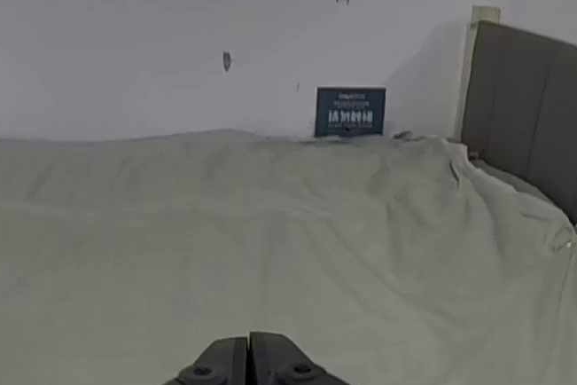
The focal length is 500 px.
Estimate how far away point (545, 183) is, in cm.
78.7
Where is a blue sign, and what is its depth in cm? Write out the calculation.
Pixel: (348, 113)
Opposite edges: (315, 112), (384, 112)
Apparent size = 384 - 315 = 69 px
True size ~ 17.5 cm
Distance = focal length * true size / apparent size = 500 * 17.5 / 69 = 126.8 cm
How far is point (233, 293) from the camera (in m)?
0.603
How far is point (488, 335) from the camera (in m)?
0.508
